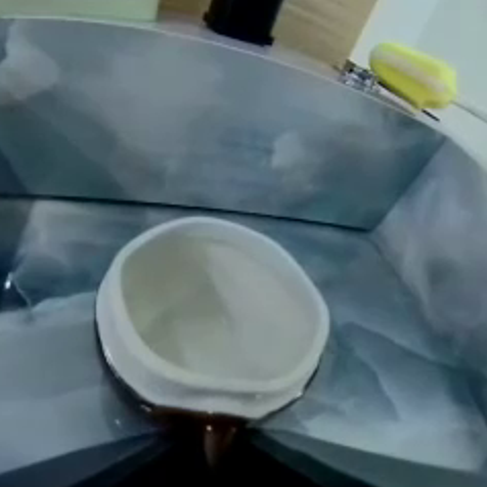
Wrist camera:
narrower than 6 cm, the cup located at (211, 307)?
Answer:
No
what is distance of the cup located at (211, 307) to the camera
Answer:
About 16.1 cm.
